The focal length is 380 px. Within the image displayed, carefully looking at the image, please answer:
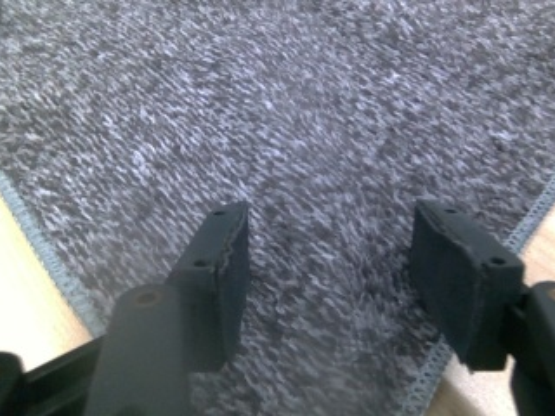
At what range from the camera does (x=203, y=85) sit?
149 mm

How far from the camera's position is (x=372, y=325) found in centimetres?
8.7

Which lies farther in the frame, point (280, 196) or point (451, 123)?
point (451, 123)

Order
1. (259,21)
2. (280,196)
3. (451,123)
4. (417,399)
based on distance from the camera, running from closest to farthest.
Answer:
(417,399)
(280,196)
(451,123)
(259,21)

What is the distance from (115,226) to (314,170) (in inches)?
2.29

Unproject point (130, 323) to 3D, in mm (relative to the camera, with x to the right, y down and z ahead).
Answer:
(-24, 19, 63)

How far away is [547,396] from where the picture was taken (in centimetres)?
5.8

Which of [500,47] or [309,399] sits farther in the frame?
[500,47]

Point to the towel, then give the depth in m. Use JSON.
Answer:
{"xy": [295, 104], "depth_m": 0.138}

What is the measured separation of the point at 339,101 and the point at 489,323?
0.311 ft

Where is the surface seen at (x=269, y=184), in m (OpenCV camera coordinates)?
(-0.002, -0.007, 0.112)

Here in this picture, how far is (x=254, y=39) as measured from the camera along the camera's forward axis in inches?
6.57

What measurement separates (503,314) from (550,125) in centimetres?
8.9

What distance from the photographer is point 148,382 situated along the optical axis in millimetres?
52

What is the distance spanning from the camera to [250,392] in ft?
0.267

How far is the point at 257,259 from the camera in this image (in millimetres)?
96

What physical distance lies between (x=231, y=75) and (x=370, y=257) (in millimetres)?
98

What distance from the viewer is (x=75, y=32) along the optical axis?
17.5 centimetres
